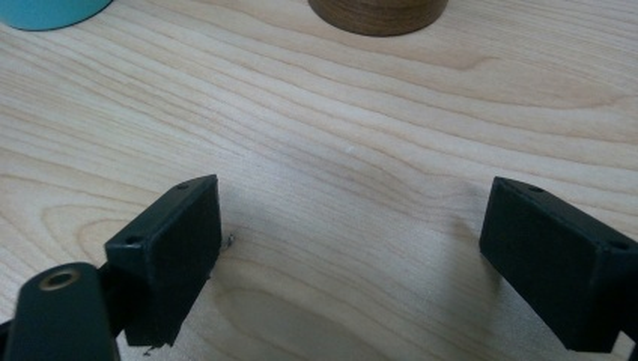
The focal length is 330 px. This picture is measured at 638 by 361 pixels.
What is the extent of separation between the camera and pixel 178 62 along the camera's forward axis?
5.41 inches

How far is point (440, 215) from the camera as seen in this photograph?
0.343 ft

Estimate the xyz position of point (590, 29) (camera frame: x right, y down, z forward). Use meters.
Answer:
(0.121, -0.067, 0.145)

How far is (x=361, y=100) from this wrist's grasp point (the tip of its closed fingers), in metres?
0.041

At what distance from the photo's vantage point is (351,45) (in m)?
0.141

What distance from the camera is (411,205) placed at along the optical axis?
106 millimetres

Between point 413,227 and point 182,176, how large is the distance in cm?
7.8

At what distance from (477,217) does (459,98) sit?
0.049 metres

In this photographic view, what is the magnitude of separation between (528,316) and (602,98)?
9.4 cm

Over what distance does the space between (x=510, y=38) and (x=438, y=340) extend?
0.130 metres

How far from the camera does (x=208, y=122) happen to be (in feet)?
0.401

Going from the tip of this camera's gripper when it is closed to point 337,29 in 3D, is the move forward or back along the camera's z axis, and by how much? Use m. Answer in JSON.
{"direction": "forward", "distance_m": 0.034}

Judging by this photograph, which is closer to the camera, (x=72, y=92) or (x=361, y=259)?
(x=361, y=259)

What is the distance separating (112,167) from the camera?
11.4 centimetres

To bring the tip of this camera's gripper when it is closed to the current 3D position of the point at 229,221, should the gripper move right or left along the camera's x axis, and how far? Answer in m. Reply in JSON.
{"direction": "left", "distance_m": 0.037}

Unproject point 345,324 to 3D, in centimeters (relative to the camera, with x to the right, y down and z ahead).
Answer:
(0.7, 4.0, 9.0)

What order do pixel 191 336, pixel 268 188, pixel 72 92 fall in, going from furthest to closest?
pixel 72 92 → pixel 268 188 → pixel 191 336

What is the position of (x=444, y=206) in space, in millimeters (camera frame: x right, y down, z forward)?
(41, 9, 106)

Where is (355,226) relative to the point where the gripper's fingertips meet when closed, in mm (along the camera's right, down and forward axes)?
(3, 8, -9)

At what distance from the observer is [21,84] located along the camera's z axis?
0.434 feet

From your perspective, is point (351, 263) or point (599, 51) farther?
point (599, 51)

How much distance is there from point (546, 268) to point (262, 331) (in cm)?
7.0

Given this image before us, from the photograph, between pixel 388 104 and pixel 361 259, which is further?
pixel 388 104

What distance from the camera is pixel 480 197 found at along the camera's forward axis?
10.7 cm

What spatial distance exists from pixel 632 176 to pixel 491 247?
0.065 metres

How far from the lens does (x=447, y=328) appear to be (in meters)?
0.089

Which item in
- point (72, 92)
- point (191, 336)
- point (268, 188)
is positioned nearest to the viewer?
point (191, 336)
